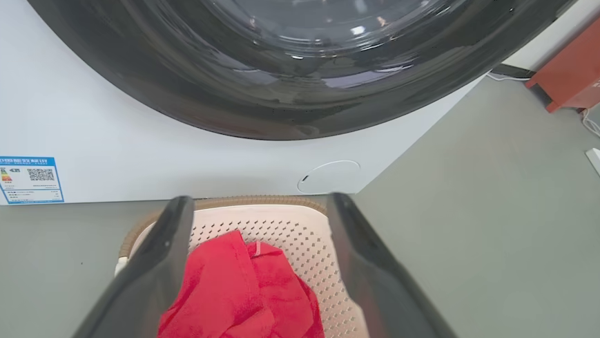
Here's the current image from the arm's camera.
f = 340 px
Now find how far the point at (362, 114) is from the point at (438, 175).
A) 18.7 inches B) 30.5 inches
A) 18.7 inches
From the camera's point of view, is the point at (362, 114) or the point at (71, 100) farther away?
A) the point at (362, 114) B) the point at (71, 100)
A) the point at (362, 114)
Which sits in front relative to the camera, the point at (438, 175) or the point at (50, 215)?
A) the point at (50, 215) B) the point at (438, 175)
A) the point at (50, 215)
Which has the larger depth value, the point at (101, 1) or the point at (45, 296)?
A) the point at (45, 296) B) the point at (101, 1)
A) the point at (45, 296)
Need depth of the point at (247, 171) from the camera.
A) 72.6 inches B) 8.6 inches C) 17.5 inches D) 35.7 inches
C) 17.5 inches
